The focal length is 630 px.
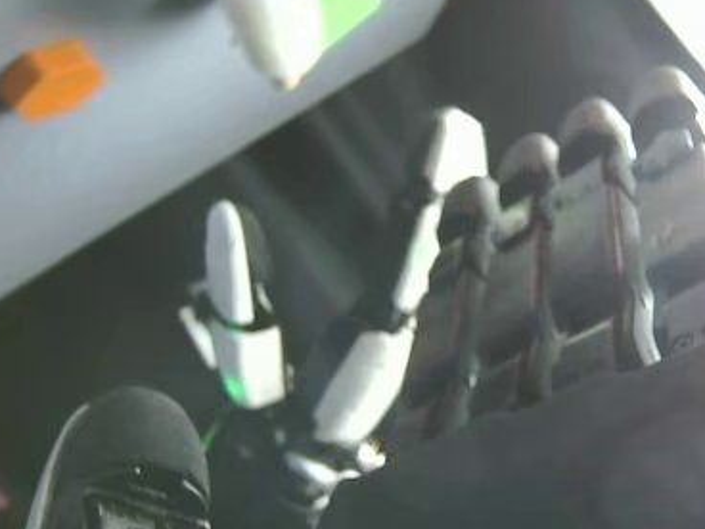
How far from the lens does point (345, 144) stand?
935 mm

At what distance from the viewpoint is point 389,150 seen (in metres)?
0.937

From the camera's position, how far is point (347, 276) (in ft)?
3.077

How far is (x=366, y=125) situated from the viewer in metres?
0.937

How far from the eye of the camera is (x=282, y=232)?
932 millimetres

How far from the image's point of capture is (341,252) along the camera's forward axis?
93.6 centimetres
